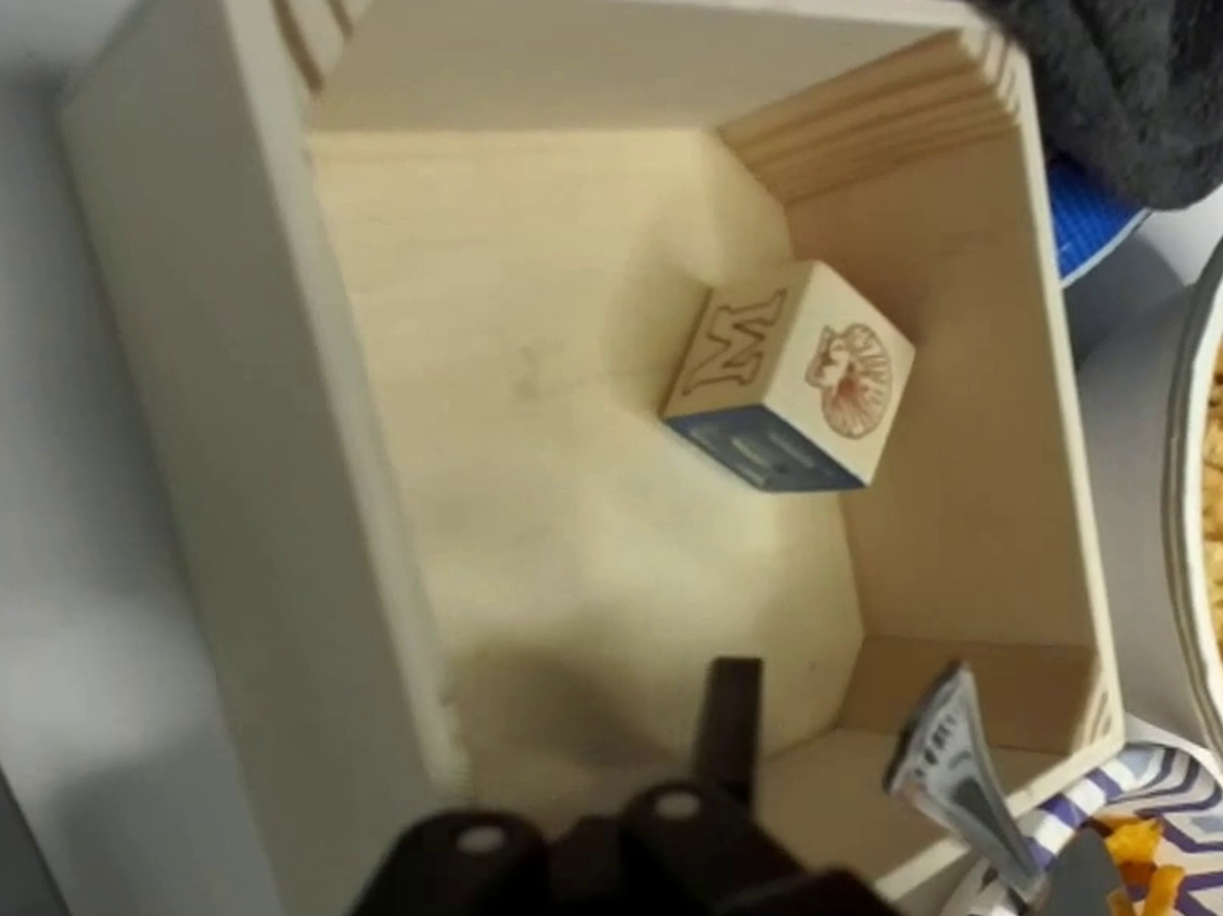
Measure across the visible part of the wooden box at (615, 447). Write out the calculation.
Physical span ≈ 14.3 cm
Opposite edges: (164, 481), (1075, 413)
Span in the image = √((1075 − 164)² + (481 − 413)²) = 914 px
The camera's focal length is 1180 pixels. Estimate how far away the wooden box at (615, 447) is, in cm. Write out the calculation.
Depth = focal length × physical span ÷ span in the image = 1180 × 14.3 ÷ 914 = 18.5 cm
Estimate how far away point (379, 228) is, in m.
0.183
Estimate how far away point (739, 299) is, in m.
0.217
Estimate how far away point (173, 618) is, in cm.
16.5
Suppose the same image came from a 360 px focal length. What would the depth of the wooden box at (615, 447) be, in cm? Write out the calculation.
Depth = focal length × physical span ÷ span in the image = 360 × 14.3 ÷ 914 = 5.6 cm
